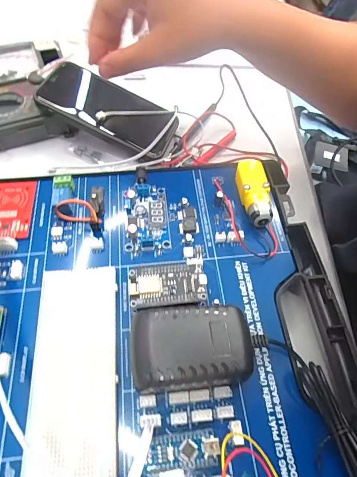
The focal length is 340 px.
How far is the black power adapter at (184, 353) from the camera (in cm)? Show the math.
Edges: (130, 347), (253, 347)
True size ~ 8.3 cm
Apparent size = 253 - 130 = 123 px
Depth = focal length * true size / apparent size = 340 * 8.3 / 123 = 22.9 cm
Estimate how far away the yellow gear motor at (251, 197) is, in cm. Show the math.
Edges: (246, 159), (264, 226)
True size ~ 6.3 cm
Apparent size = sqrt((264 - 246)**2 + (226 - 159)**2) = 69 px
Depth = focal length * true size / apparent size = 340 * 6.3 / 69 = 31.0 cm
